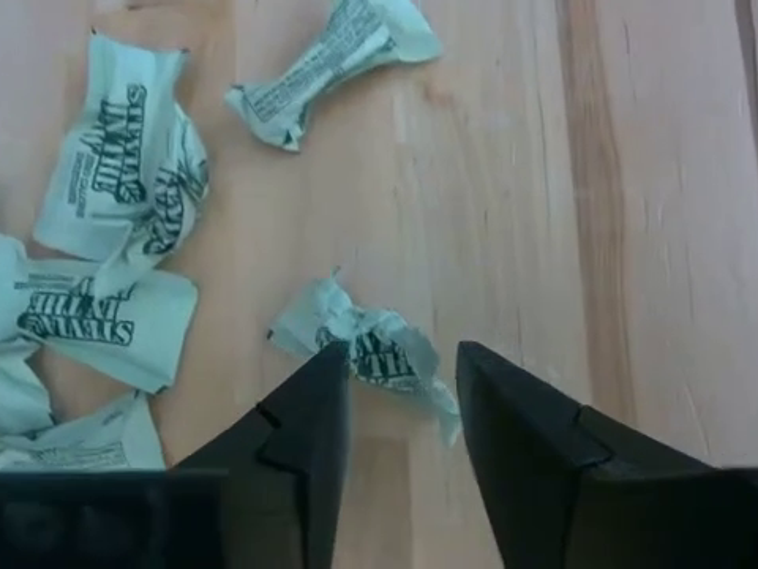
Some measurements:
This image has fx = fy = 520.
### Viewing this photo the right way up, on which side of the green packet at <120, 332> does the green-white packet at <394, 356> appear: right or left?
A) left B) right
B

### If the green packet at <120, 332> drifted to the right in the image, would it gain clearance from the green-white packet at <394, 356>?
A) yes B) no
B

